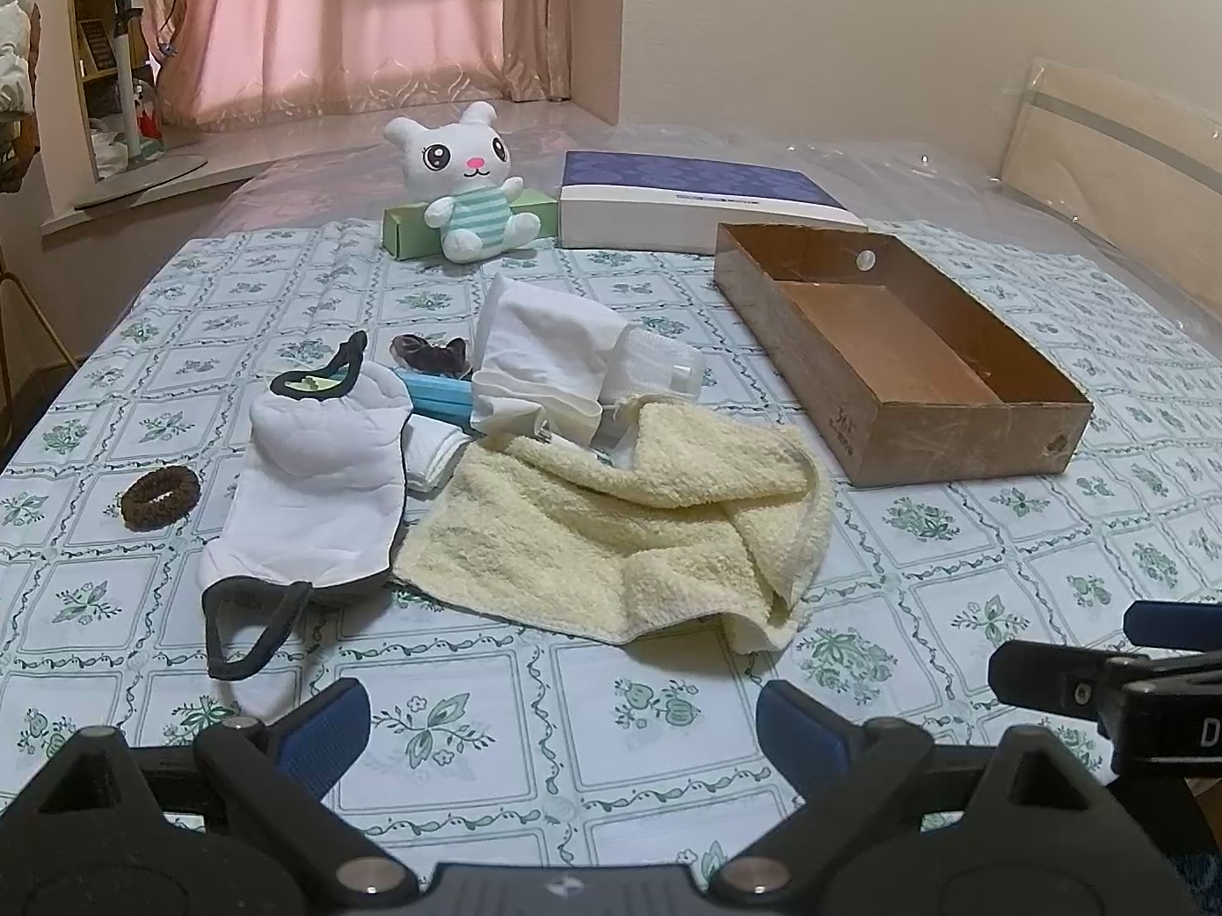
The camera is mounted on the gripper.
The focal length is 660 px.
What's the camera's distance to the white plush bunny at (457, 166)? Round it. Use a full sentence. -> The white plush bunny at (457, 166) sits 58 centimetres from the camera.
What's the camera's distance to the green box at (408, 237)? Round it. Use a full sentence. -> The green box at (408, 237) sits 64 centimetres from the camera.
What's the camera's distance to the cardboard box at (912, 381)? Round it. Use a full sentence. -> The cardboard box at (912, 381) sits 49 centimetres from the camera.
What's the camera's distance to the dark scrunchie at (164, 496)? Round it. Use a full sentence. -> The dark scrunchie at (164, 496) sits 35 centimetres from the camera.
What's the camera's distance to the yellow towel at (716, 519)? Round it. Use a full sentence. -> The yellow towel at (716, 519) sits 31 centimetres from the camera.
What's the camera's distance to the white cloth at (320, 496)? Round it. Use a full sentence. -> The white cloth at (320, 496) sits 35 centimetres from the camera.
